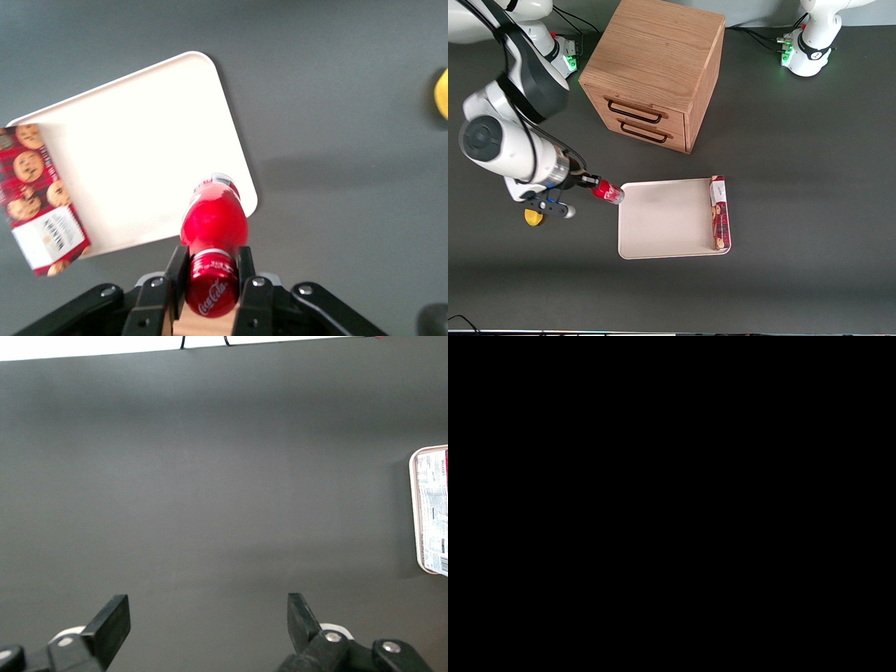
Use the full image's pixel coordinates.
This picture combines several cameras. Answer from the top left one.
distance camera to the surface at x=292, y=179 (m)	0.406
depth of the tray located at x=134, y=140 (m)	0.415
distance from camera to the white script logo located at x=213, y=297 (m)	0.123
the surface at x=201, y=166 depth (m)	0.414
